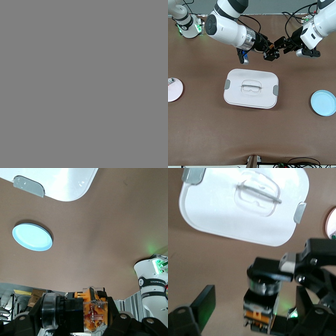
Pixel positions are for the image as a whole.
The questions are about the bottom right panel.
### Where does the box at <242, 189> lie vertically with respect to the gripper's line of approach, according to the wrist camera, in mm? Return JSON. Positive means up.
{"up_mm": 145}

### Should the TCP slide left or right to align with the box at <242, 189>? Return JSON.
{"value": "left"}

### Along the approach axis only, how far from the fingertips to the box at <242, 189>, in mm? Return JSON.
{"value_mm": 233}

